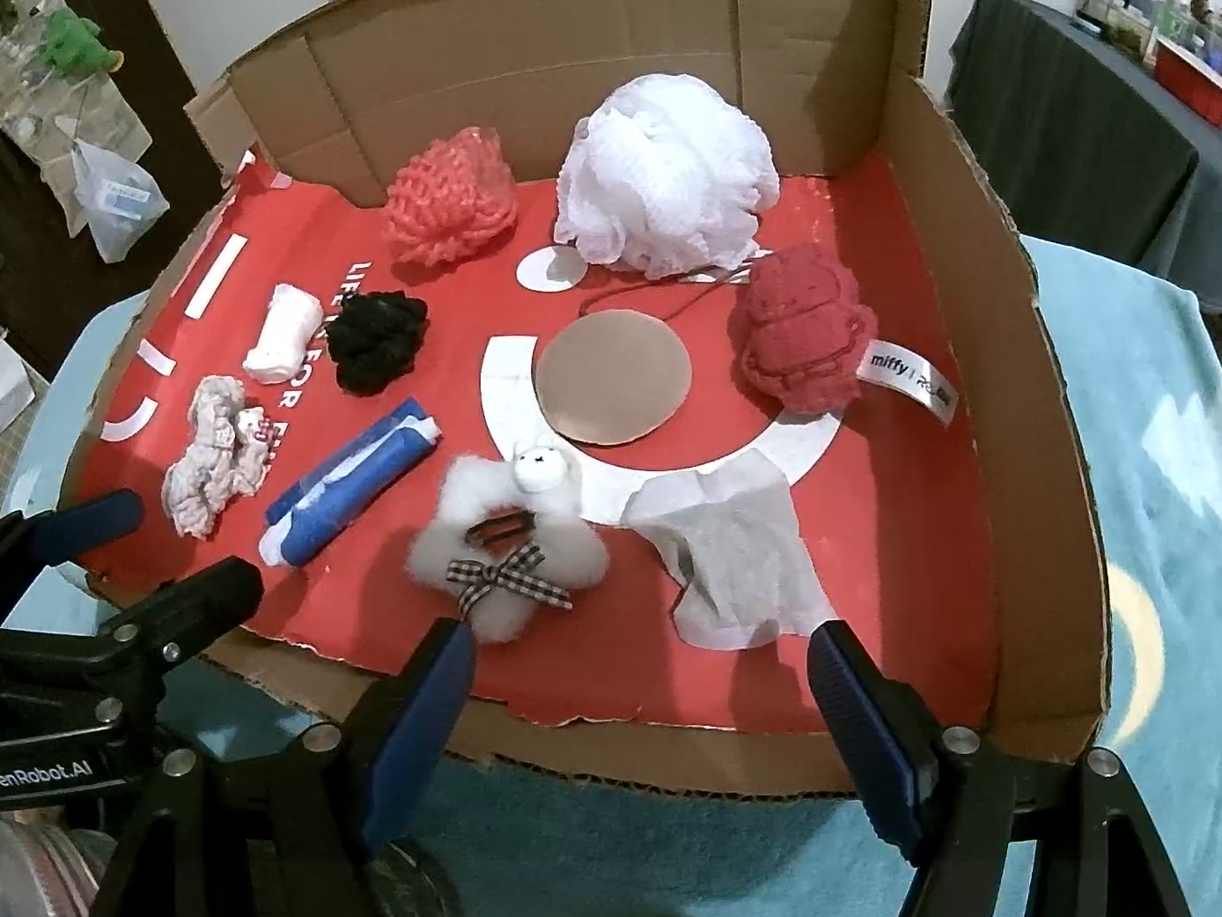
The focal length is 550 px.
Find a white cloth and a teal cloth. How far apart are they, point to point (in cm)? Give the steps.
White cloth: at (722, 529), depth ≈ 14.2 cm
Teal cloth: at (561, 871), depth ≈ 12.5 cm
Offset across the image ≈ 10.7 cm
Depth offset = 14.2 − 12.5 = 1.7 cm
Straight-line distance = √(offset across the image² + depth offset²) = √(10.7² + 1.7²) = 10.8 cm
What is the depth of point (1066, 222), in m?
0.492
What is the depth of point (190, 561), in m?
0.179
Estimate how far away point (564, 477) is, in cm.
15.9
